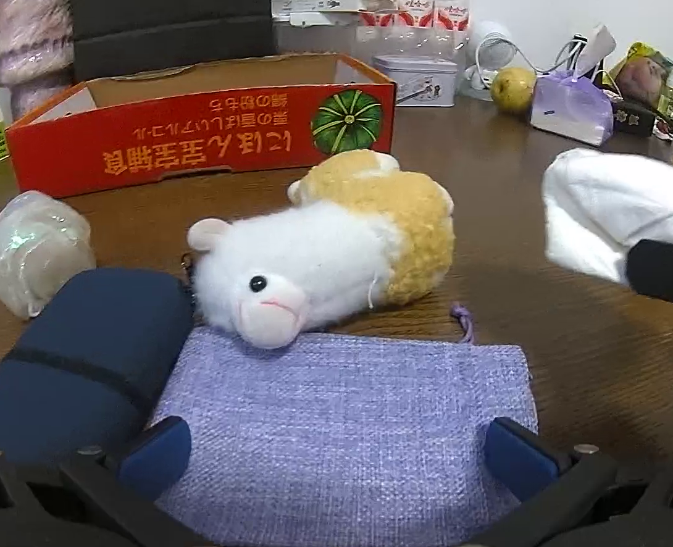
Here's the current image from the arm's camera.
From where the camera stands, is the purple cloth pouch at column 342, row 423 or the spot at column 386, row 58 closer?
the purple cloth pouch at column 342, row 423
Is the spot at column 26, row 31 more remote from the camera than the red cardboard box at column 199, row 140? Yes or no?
yes
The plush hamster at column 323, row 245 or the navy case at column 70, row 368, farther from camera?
the plush hamster
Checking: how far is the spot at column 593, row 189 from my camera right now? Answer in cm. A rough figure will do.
15 cm
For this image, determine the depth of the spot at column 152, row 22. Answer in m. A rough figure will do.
0.48 m
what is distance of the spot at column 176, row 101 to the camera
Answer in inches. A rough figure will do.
13 in
